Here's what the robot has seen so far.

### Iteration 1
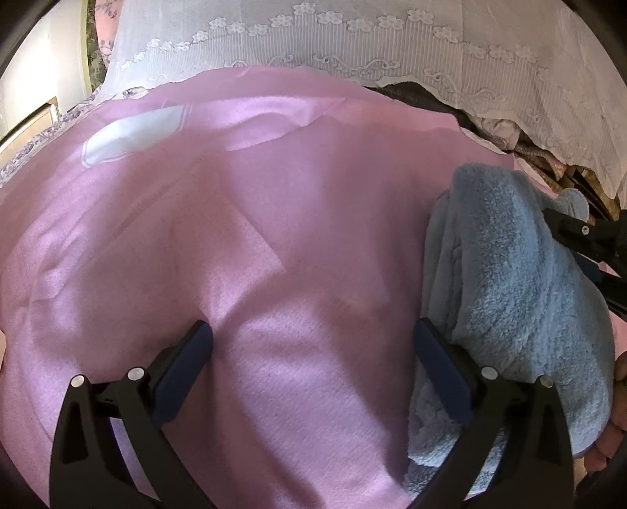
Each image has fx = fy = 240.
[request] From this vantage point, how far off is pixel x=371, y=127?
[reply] 24.7cm
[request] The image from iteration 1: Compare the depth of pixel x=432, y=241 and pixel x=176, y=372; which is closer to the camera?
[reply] pixel x=176, y=372

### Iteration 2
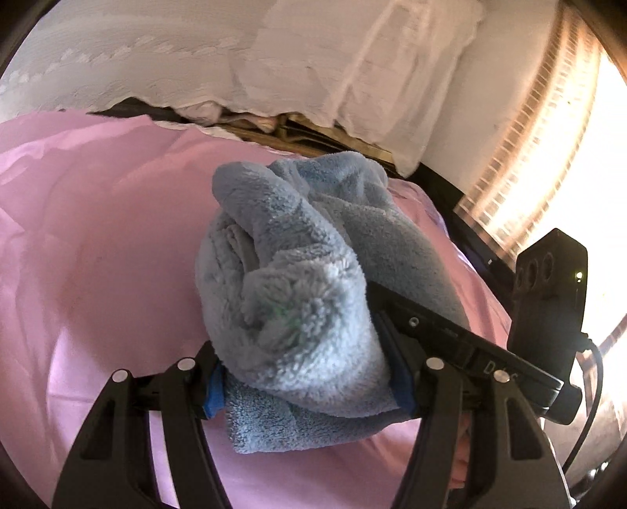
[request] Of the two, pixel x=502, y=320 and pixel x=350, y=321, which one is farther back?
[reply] pixel x=502, y=320
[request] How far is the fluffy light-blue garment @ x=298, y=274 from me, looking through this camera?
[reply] 7.9cm
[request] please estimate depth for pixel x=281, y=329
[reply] 7.1cm
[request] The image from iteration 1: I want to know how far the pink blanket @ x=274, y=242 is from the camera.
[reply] 13.1cm
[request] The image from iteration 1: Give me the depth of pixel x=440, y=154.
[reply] 23.5cm
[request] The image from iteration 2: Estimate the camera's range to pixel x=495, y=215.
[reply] 58.7cm
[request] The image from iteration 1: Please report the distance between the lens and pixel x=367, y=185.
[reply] 17.5cm
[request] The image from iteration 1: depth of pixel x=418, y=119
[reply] 26.7cm
